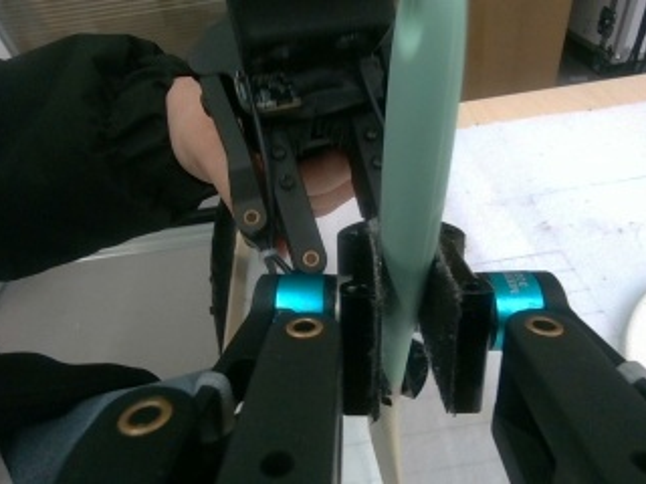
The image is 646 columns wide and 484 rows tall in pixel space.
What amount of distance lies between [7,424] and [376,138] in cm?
33.9

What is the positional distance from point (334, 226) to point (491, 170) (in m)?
0.163

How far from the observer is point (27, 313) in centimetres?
132.9

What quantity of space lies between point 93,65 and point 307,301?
255 mm

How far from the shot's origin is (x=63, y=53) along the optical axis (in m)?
0.268

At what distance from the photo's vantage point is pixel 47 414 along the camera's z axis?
343mm

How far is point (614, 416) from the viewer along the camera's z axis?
1.86 inches

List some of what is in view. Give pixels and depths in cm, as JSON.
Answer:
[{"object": "wide green handle", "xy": [420, 152], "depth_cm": 7.3}]

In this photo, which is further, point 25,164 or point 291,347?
point 25,164

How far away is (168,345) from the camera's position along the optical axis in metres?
1.147

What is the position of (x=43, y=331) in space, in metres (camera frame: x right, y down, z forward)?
(-0.772, 0.249, 1.262)

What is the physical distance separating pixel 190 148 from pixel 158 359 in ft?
3.227

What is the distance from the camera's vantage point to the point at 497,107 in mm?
530

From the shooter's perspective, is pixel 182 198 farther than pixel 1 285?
No

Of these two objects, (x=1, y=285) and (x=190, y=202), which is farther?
(x=1, y=285)

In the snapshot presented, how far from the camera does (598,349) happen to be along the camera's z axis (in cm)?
5.9

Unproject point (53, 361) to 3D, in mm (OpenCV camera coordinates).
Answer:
(-222, 99, 376)

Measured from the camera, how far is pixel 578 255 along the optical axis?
31.2cm
